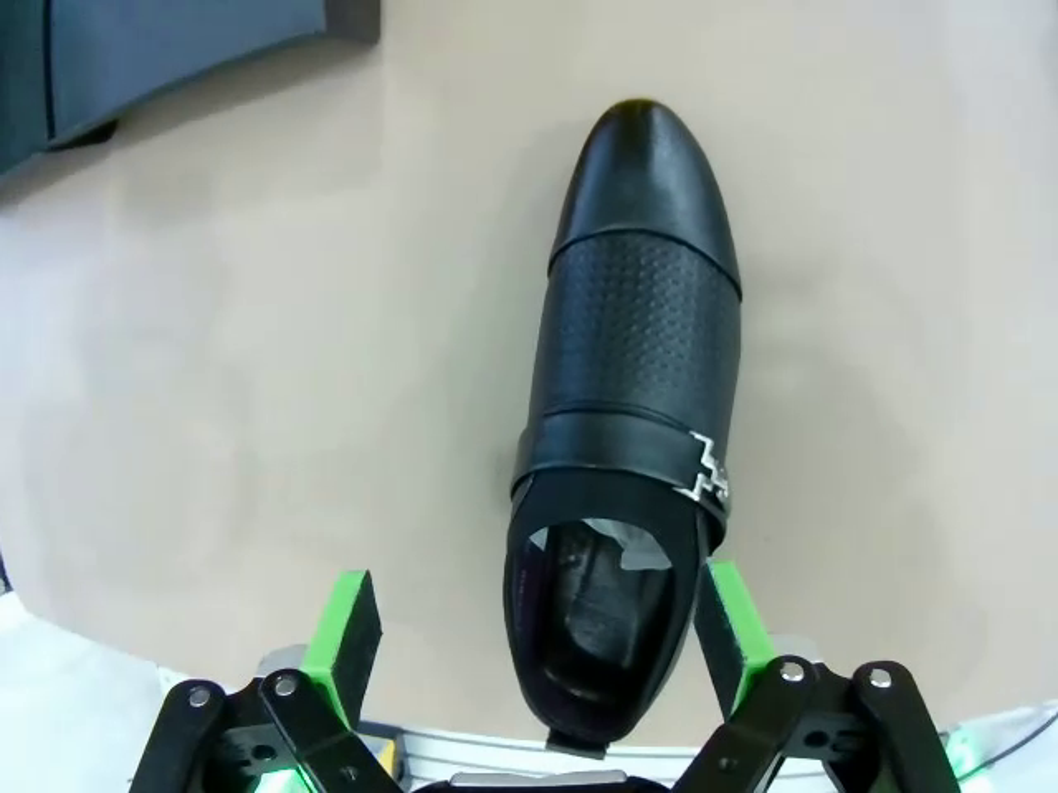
A grasp on the glossy black leather dress shoe requires a jaw opening of about 7.7 cm.
